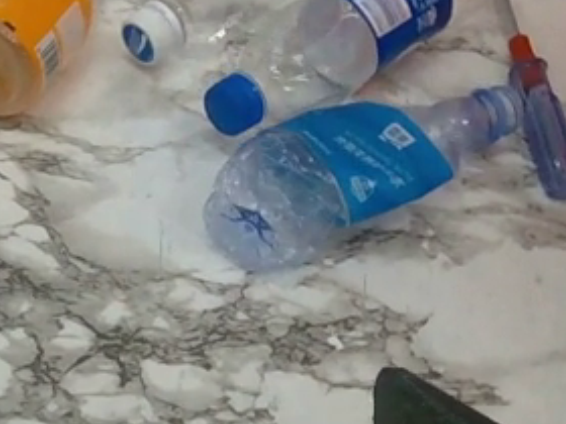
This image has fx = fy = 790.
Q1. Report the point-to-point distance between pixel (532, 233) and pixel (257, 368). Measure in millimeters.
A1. 192 millimeters

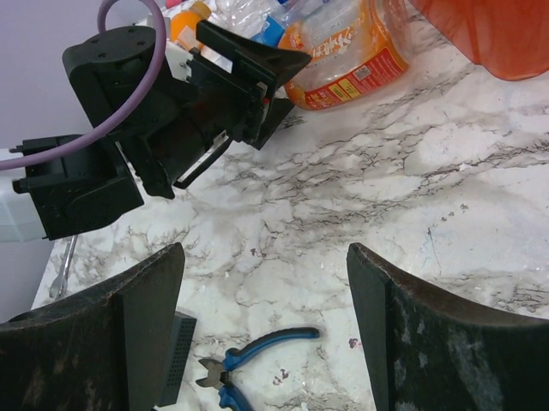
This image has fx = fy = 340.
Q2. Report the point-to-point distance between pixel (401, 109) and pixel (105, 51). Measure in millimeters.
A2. 275 millimeters

